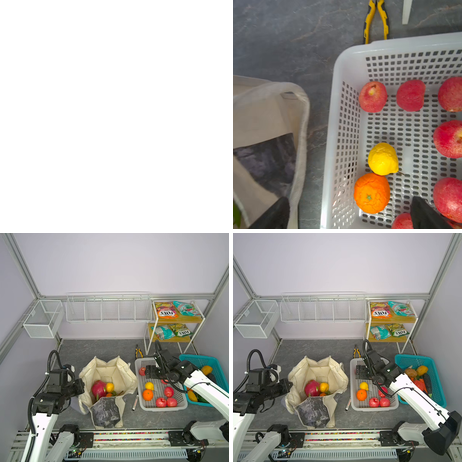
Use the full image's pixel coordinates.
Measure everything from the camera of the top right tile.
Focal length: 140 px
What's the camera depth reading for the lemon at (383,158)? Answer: About 0.245 meters from the camera.
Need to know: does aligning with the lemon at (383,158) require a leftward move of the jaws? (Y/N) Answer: N
